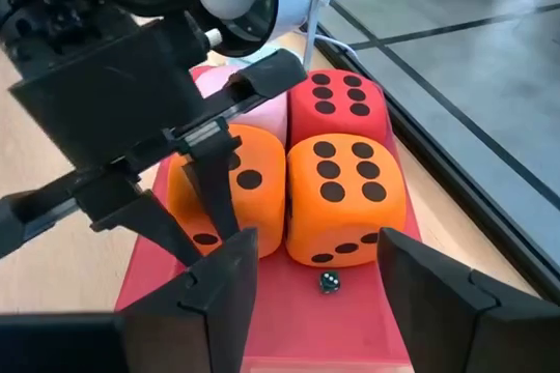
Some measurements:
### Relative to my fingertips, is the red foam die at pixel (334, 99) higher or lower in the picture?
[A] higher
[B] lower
[A] higher

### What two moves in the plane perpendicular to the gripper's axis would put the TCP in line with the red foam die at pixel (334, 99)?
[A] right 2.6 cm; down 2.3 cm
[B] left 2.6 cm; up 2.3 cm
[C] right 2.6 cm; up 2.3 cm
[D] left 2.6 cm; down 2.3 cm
[C] right 2.6 cm; up 2.3 cm

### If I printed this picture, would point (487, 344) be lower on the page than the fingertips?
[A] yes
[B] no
[A] yes

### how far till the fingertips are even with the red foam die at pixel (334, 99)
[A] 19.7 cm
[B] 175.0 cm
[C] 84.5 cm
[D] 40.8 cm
[A] 19.7 cm

